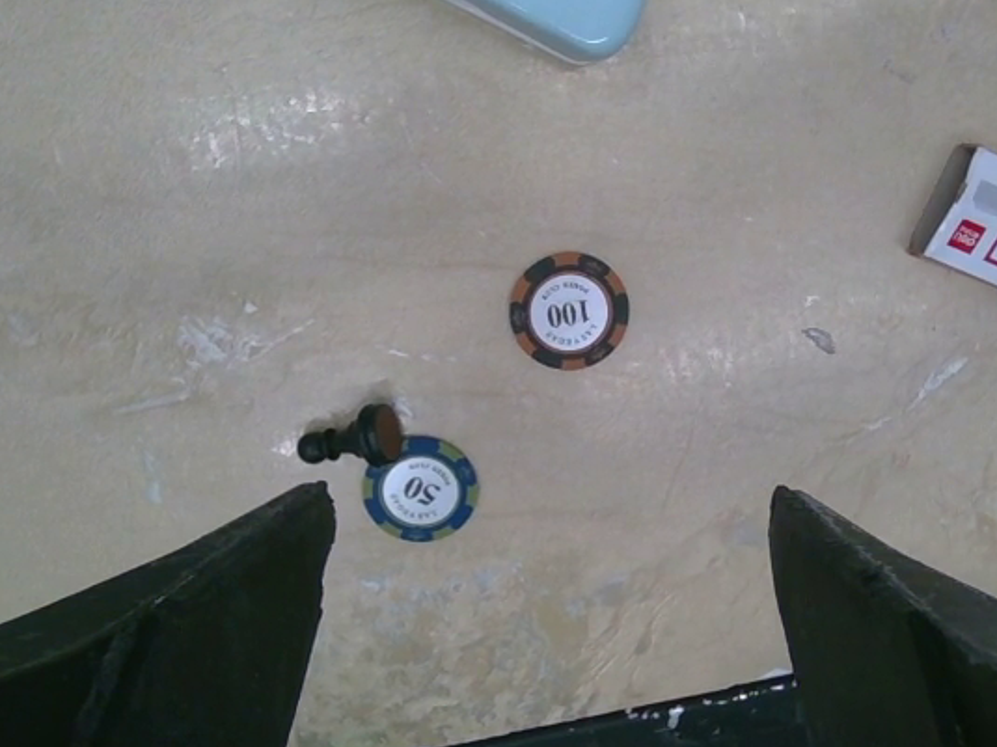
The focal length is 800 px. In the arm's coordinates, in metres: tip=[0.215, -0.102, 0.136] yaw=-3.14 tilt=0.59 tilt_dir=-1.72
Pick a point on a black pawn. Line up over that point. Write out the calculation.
Black pawn: at (369, 438)
Going straight down, the gripper lands at: (526, 345)
Gap right in the picture ≈ -0.050 m
Gap up in the picture ≈ -0.027 m
Picture right, in the arm's axes = (cos(yaw), sin(yaw)) = (cos(-3.14), sin(-3.14)) = (-1.000, -0.002)
Picture up, in the arm's axes = (-sin(yaw), cos(yaw)) = (0.002, -1.000)
Move = gap right × picture right + gap up × picture up = -0.050 × (-1.000, -0.002) + (-0.027) × (0.002, -1.000) = (0.050, 0.027) m
New position = tip + move = (0.215, -0.102) + (0.050, 0.027) = (0.265, -0.075) m
Distance to move = √(0.050² + 0.027²) = 0.057 m
Lined up to begin with (within 0.02 m)? 0.057 ≥ 0.02, so no
